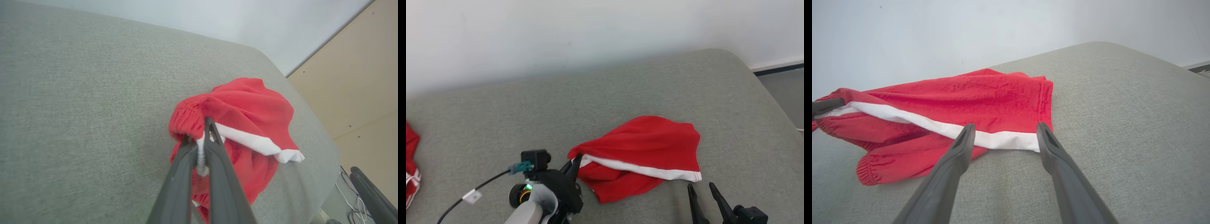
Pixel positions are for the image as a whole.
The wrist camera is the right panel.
Question: Estimate depth: the point at (1101,160).
a. 16 cm b. 8 cm
Answer: a. 16 cm

Question: Next: depth of the point at (1051,58) minus depth of the gathered hem seen at (867,174).
a. 2 cm b. 10 cm c. 5 cm d. 21 cm
Answer: d. 21 cm

Question: Depth-wise, which is further back, the point at (1178,126) or the point at (997,47)?
a. the point at (997,47) b. the point at (1178,126)
Answer: a. the point at (997,47)

Question: Depth of the point at (859,168) from the viewer?
a. 18 cm b. 12 cm
Answer: a. 18 cm

Question: Could you figure out which of the point at (982,152) and the point at (1031,181) is farther away?
a. the point at (1031,181) b. the point at (982,152)
Answer: b. the point at (982,152)

Question: What is the true 3D distance from the point at (1031,181) to the gathered hem seen at (867,174)?
a. 20 cm b. 30 cm
Answer: a. 20 cm

